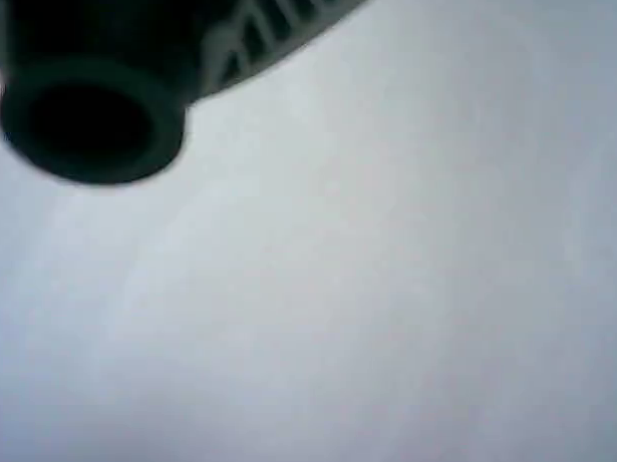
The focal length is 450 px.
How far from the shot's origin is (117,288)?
227mm

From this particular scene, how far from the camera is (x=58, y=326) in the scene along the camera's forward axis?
0.771 ft

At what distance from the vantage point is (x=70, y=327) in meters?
0.23

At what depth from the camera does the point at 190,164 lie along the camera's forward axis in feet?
0.66

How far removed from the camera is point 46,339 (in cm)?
23.8

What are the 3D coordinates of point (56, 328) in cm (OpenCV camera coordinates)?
(-13.0, 5.0, 23.6)

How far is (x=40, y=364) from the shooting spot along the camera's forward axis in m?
0.24

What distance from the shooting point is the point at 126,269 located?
223 millimetres

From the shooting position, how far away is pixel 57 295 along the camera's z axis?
0.749ft

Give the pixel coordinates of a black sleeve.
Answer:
(88, 123)
